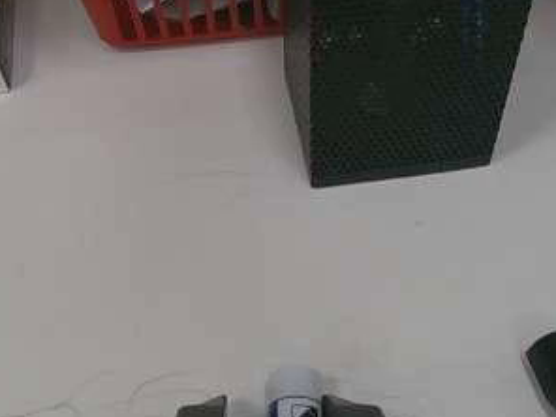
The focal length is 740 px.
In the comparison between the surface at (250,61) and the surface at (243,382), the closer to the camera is the surface at (243,382).
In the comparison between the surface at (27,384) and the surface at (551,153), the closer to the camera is the surface at (27,384).
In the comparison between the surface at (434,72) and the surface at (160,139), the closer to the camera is the surface at (434,72).
